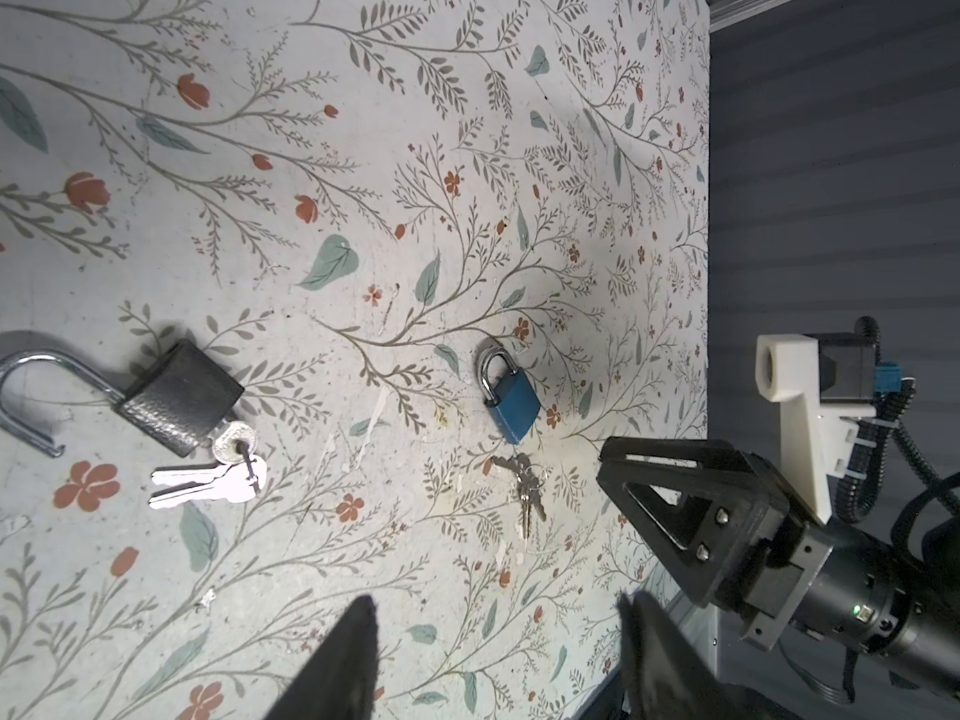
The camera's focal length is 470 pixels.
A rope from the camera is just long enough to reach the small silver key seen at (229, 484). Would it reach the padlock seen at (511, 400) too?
no
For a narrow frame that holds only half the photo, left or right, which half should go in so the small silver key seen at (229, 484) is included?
left
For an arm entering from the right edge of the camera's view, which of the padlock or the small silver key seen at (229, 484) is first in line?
the padlock
